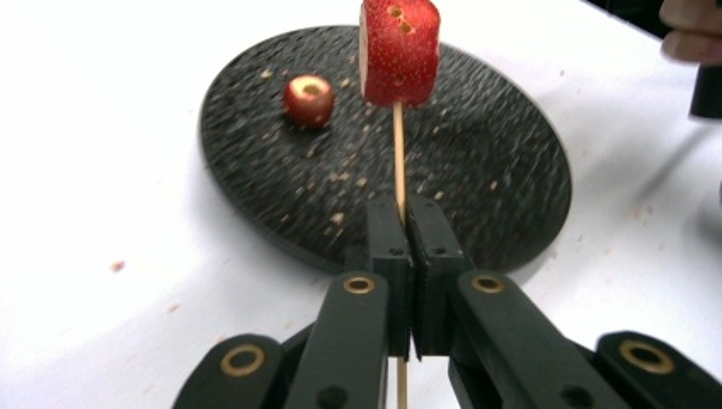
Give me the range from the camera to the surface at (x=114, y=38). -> Estimated at 253 millimeters.
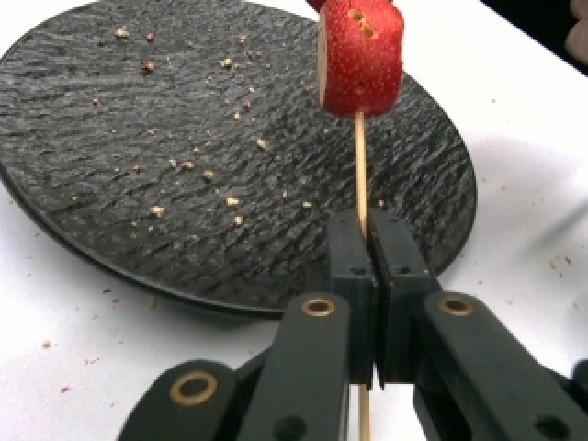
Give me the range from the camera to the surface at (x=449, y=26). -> Estimated at 377 millimeters.
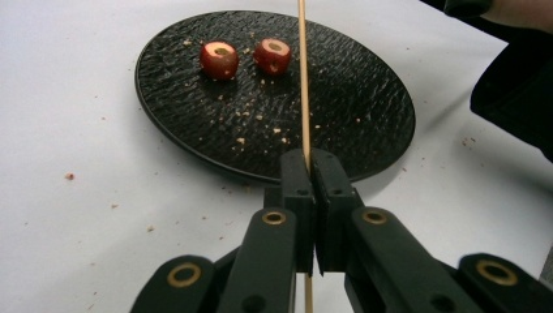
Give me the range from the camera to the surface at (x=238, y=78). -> Estimated at 225 millimeters.
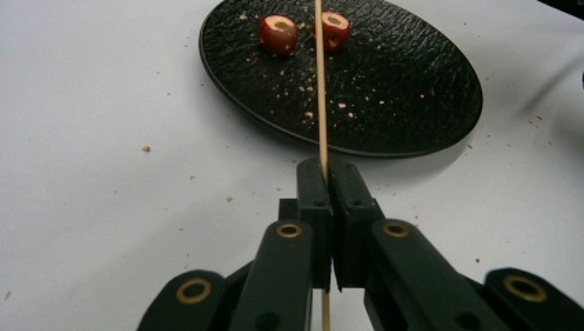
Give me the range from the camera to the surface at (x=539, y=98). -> Estimated at 265 millimeters.
